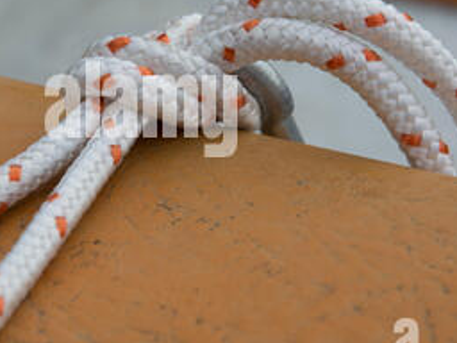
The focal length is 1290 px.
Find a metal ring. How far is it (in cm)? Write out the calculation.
Position in the image: (272, 99)
Opposite edges: (252, 63), (295, 142)
Apparent size = sqrt((295 - 252)**2 + (142 - 63)**2) = 90 px
Physical size ~ 2.2 cm
Distance = focal length * physical size / apparent size = 1290 * 2.2 / 90 = 31.5 cm
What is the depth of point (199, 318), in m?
0.260
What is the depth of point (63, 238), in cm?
27.3
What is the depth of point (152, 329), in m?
0.259
